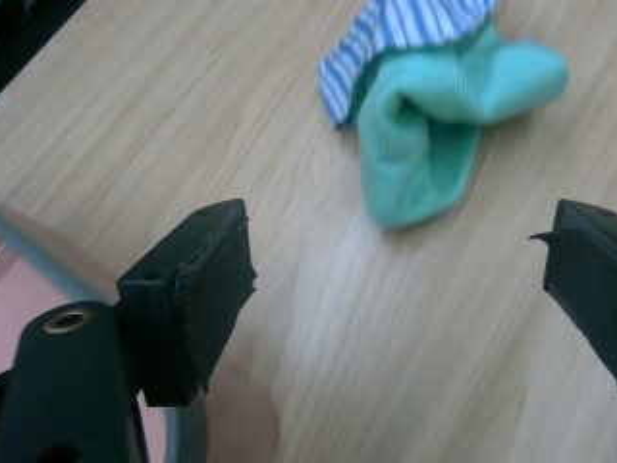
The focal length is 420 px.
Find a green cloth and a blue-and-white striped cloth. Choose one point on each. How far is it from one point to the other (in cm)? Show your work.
Green cloth: at (434, 91), depth ≈ 18.0 cm
Blue-and-white striped cloth: at (398, 24), depth ≈ 18.7 cm
Offset in the image plane ≈ 3.6 cm
Depth offset = 18.7 - 18.0 = 0.7 cm
Distance = sqrt(offset in the image plane^2 + depth offset^2) = sqrt(3.6^2 + 0.7^2) = 3.7 cm
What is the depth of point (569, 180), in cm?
21.4
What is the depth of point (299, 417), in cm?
20.2
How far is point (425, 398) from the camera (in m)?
0.192
